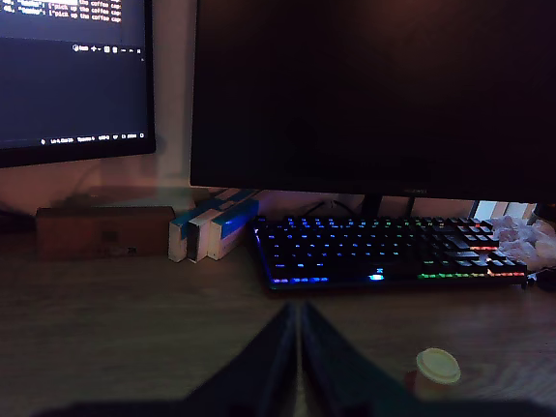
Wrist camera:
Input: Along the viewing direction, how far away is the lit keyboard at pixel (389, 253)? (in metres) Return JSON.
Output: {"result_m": 0.594}
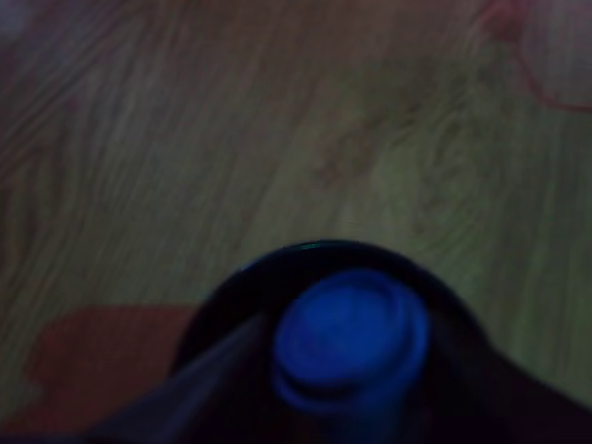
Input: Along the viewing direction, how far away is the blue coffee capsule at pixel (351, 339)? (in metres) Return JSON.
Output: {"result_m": 0.105}
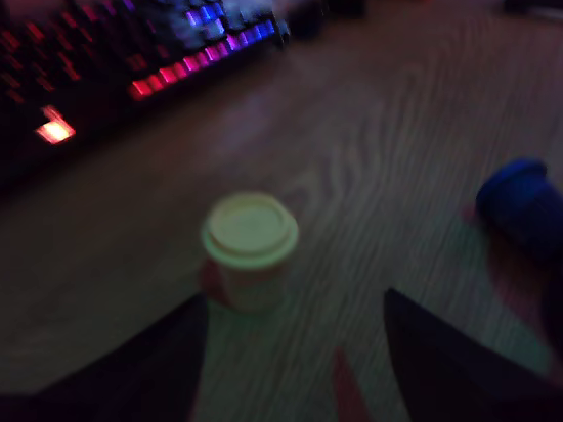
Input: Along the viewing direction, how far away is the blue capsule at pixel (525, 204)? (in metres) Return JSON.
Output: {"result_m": 0.208}
